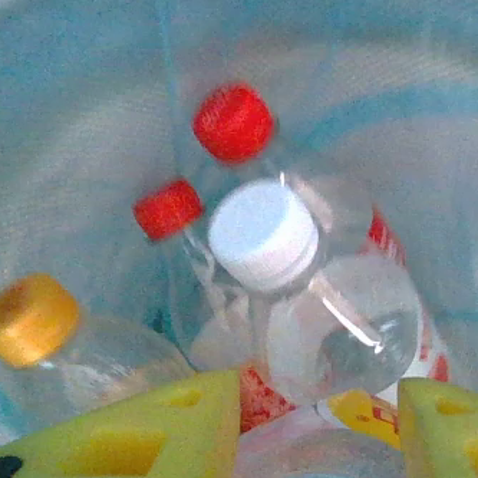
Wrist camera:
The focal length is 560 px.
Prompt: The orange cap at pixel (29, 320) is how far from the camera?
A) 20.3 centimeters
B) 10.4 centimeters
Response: A

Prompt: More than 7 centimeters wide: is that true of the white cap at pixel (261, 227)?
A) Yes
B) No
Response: B

